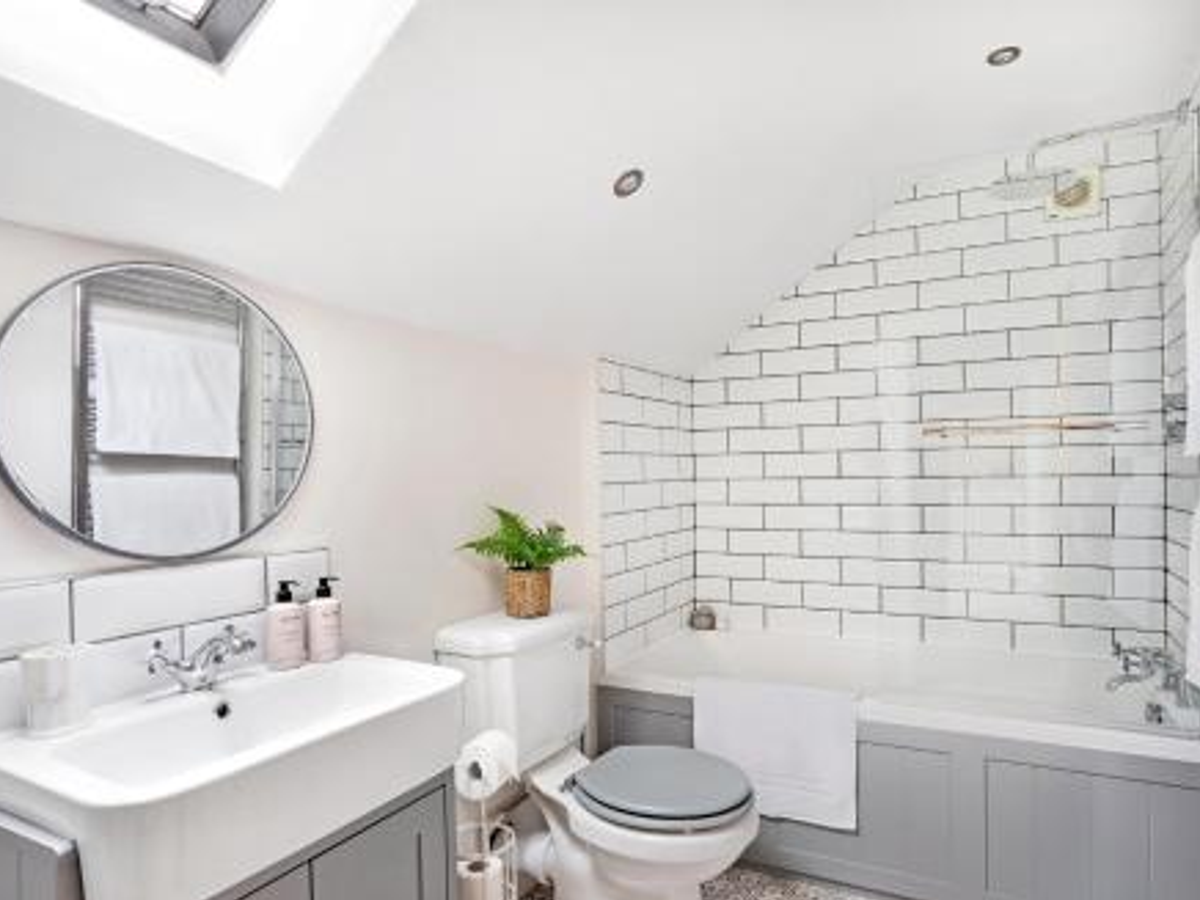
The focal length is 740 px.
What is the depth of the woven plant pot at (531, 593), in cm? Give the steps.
Edge pixels: (528, 569), (528, 618)
Real span ≈ 15.3 cm
Span in the image = 618 - 569 = 49 px
Distance from the camera = focal length · real span / span in the image = 740 · 15.3 / 49 = 231.1 cm
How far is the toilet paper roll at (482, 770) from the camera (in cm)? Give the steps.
Edge pixels: (486, 730), (486, 801)
Real span ≈ 18.4 cm
Span in the image = 801 - 730 = 71 px
Distance from the camera = focal length · real span / span in the image = 740 · 18.4 / 71 = 191.8 cm
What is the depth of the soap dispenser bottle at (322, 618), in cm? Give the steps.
Edge pixels: (323, 576), (323, 662)
Real span ≈ 20.6 cm
Span in the image = 662 - 576 = 86 px
Distance from the camera = focal length · real span / span in the image = 740 · 20.6 / 86 = 177.3 cm
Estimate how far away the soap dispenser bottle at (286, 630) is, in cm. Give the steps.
Edge pixels: (286, 580), (286, 669)
Real span ≈ 20.5 cm
Span in the image = 669 - 580 = 89 px
Distance from the camera = focal length · real span / span in the image = 740 · 20.5 / 89 = 170.4 cm
